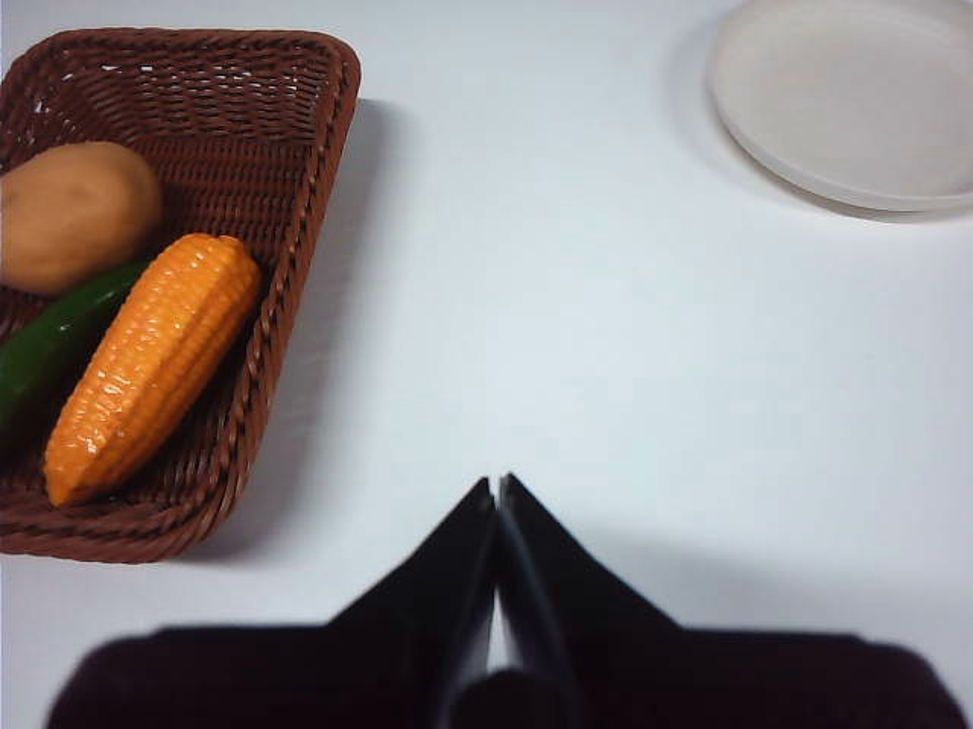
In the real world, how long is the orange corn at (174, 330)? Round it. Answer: 13 cm
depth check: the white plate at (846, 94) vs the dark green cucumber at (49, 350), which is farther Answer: the white plate
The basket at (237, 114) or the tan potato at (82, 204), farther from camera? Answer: the basket
